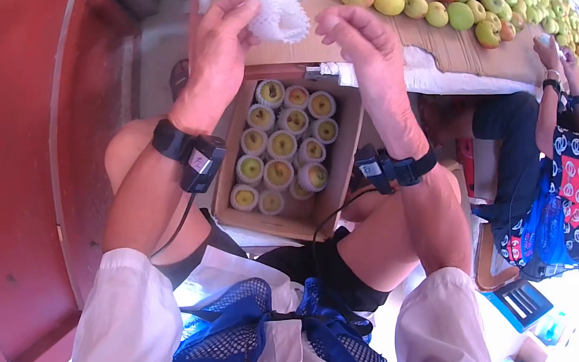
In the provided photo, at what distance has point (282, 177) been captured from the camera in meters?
0.713

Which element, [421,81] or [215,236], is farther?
[215,236]

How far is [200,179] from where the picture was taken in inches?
10.90

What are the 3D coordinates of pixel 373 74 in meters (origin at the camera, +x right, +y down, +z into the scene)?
(0.084, -0.101, 0.231)

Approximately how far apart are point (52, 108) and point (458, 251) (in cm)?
76.4

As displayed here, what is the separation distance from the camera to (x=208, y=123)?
11.26 inches

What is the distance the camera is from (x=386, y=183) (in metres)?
0.344

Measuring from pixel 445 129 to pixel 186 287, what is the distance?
91.7cm

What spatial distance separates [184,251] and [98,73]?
552 mm

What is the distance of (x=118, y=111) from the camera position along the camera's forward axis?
0.677 metres

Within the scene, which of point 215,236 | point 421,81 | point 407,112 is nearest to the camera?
point 407,112

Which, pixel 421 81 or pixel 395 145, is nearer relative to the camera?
pixel 395 145

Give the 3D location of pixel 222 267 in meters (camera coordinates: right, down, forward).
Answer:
(-0.120, 0.159, 0.450)

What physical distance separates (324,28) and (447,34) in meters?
0.380

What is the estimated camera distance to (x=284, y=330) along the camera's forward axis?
25.1 centimetres

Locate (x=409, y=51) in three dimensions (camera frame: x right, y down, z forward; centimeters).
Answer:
(23.6, -24.0, 42.1)

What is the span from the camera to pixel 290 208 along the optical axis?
2.571 feet

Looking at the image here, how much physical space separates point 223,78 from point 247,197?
0.479 m

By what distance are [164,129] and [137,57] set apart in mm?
698

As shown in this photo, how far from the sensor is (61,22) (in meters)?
0.351

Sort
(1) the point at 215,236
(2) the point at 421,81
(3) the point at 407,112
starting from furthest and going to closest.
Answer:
(1) the point at 215,236 → (2) the point at 421,81 → (3) the point at 407,112

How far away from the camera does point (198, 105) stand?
266 millimetres
